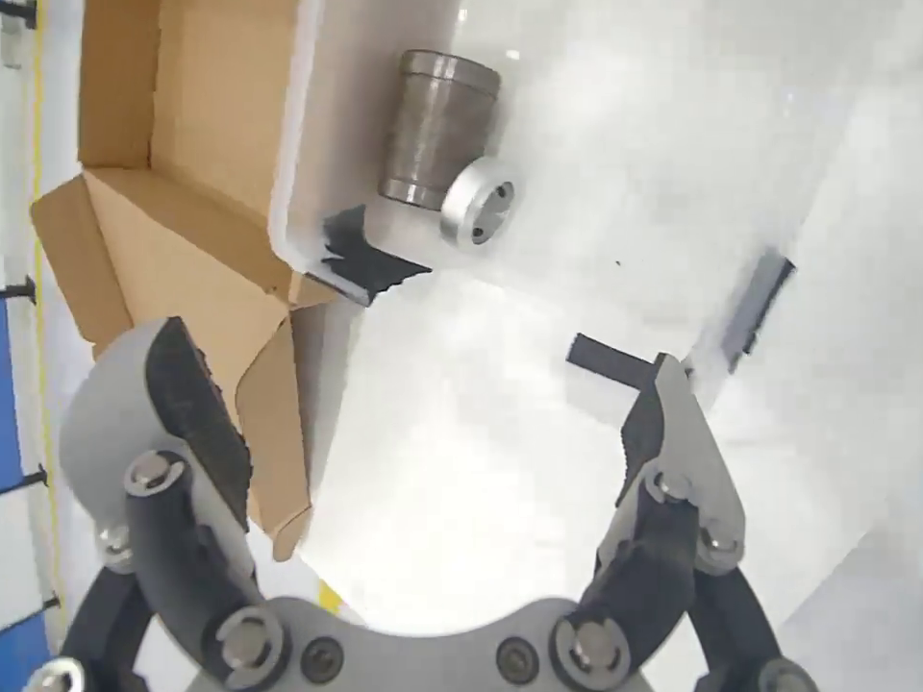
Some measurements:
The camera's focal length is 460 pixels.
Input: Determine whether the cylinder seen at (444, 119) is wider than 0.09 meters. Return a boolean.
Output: False
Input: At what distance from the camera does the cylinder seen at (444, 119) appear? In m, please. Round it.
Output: It's about 0.22 meters away.
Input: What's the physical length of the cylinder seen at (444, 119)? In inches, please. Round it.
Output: 3 inches or so.
